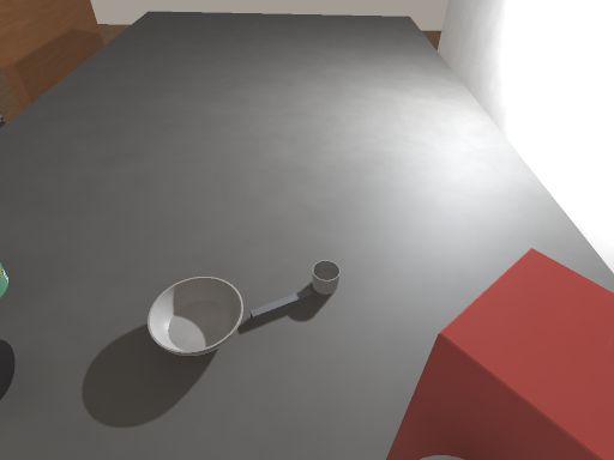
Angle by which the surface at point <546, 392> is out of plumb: 90 deg
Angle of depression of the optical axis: 41 deg
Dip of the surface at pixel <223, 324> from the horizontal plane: 1 deg
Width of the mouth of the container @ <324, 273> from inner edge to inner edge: 1.1 inches
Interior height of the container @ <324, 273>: 0.7 inches
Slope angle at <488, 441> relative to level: 90 deg
